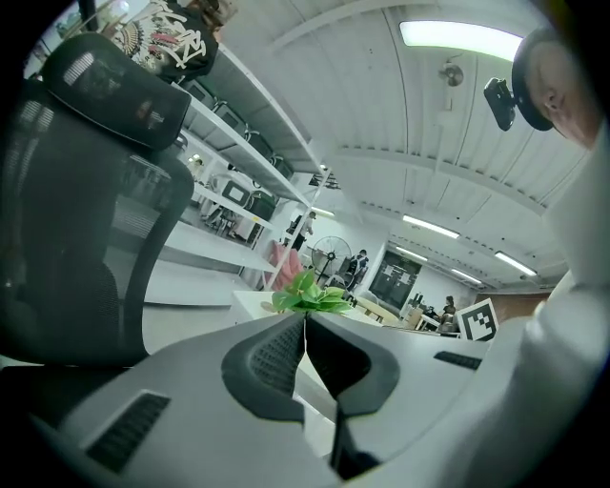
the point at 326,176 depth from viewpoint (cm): 170
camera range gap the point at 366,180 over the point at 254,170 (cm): 173
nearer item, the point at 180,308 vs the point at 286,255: point at 180,308
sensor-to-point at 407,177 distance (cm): 222
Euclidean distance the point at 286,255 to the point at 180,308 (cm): 124
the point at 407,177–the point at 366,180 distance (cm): 95
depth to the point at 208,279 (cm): 150
